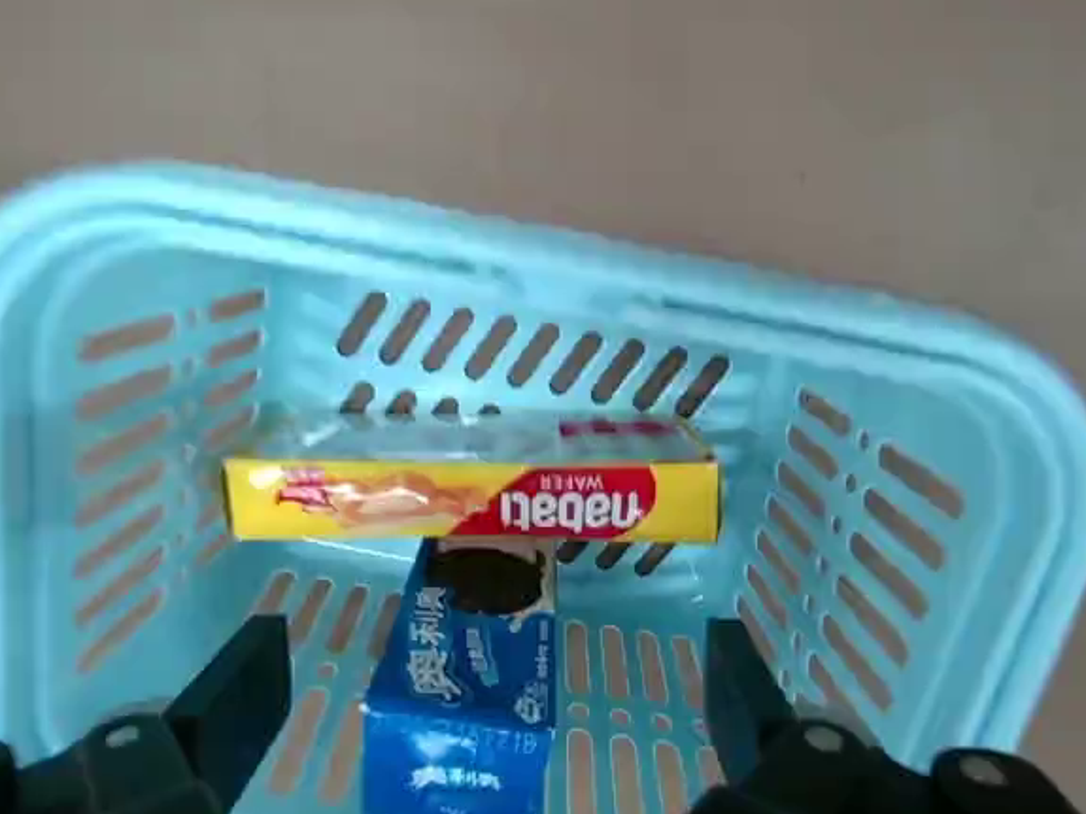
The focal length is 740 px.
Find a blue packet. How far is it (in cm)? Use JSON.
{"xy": [454, 684], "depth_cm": 23.9}
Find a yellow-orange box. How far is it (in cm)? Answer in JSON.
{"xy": [469, 497], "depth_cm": 28.8}
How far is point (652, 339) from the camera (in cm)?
36.9
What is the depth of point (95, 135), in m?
0.343
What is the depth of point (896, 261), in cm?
35.8
